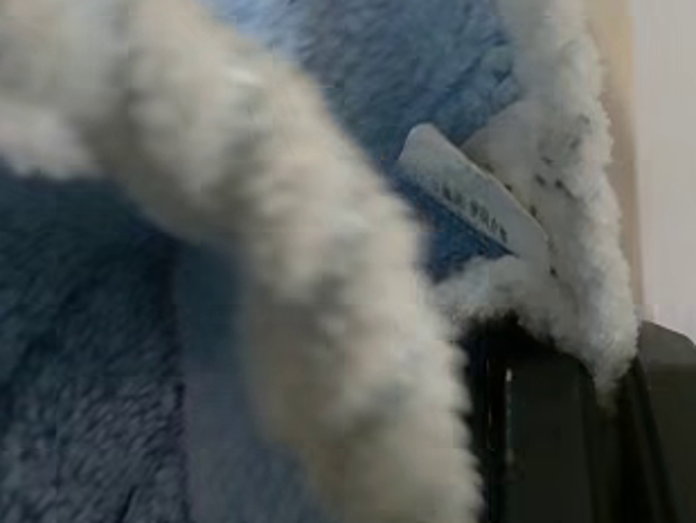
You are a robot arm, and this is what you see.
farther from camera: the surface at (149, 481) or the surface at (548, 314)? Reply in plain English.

The farther one is the surface at (149, 481).

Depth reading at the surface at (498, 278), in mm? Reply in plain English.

79 mm from the camera.

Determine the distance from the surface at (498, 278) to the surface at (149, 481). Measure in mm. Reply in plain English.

Best guess: 43 mm.

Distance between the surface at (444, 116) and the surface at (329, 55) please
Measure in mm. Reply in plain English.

13 mm or so.

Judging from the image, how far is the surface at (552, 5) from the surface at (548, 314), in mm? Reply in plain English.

About 29 mm.

